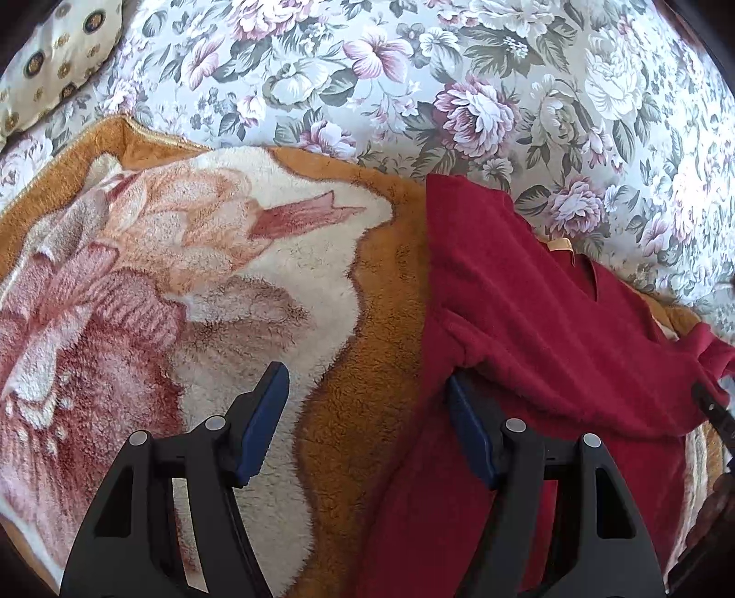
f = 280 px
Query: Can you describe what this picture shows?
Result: Black gripper fingers with blue pads are at a dark red garment lying partly folded on a plush flowered blanket, with pale floral fabric behind it.
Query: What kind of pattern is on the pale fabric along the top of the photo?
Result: A floral pattern
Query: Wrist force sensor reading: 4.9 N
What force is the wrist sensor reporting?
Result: 4.9 N
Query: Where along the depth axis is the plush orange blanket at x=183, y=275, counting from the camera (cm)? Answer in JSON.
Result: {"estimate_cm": 14.9}
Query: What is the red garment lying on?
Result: The red garment is lying on a plush blanket.
